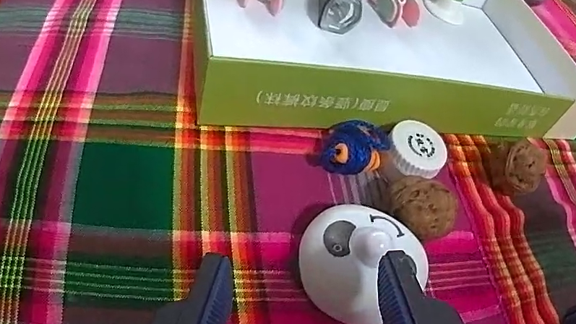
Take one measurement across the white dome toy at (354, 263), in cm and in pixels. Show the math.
Real span ≈ 4.0 cm
Opposite edges: (311, 300), (403, 224)
Span in the image = √((403 − 311)² + (300 − 224)²) = 119 px
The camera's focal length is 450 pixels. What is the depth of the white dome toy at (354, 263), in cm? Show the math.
Depth = focal length × real span / span in the image = 450 × 4.0 / 119 = 15.1 cm
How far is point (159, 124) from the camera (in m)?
0.175
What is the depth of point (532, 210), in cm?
20.4
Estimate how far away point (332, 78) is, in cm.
17.0
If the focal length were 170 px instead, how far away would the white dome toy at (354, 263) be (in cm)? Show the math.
Depth = focal length × real span / span in the image = 170 × 4.0 / 119 = 5.7 cm
